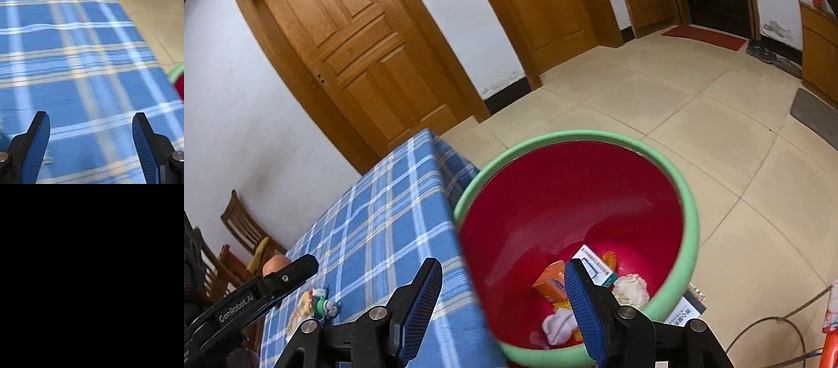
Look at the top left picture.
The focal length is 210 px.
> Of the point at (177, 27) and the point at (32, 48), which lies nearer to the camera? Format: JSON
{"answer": "point at (32, 48)"}
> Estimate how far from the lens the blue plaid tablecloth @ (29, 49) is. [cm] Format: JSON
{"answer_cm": 24.2}
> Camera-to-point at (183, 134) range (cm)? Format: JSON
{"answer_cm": 21.9}
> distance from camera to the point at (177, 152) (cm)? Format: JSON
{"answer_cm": 8.2}
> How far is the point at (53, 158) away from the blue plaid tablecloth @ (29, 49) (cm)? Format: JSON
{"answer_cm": 13.5}
